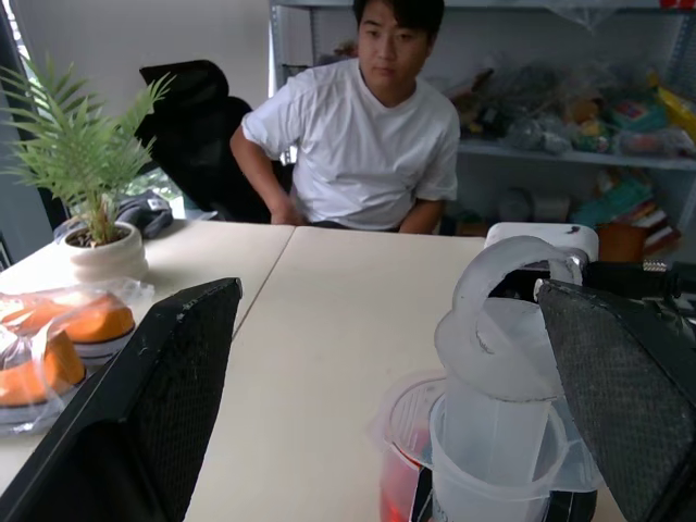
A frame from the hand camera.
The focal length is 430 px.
Work out how far the seated person seen at column 364, row 143 is from the camera's viewpoint. Measure in cm.
Maybe 94.6 centimeters.
How far from the camera would you say the spot at pixel column 89, row 187 is? Measure in cm.
49.6 centimeters or so.
depth from camera for the spot at pixel column 172, row 415
Measure in cm.
About 6.6 centimeters from the camera.
Along the viewing direction, how far away is the spot at pixel column 312, row 154? Measure in cm.
I'd estimate 96.6 centimeters.
